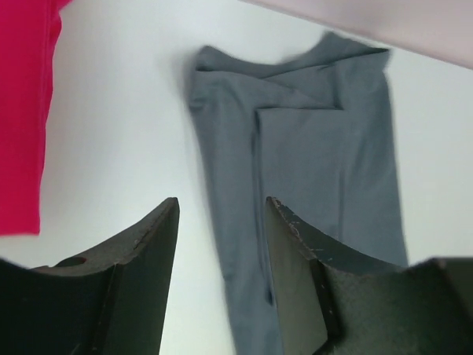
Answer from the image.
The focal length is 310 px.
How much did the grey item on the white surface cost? Can't tell from the photo.
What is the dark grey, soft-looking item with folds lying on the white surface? It looks like a folded piece of cloth.
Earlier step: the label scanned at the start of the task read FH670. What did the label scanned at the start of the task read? The label read FH670.
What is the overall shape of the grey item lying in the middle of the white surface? Long and roughly rectangular
Is the spot @ (9,96) inside 3 in of the manipulator's finger tips? no
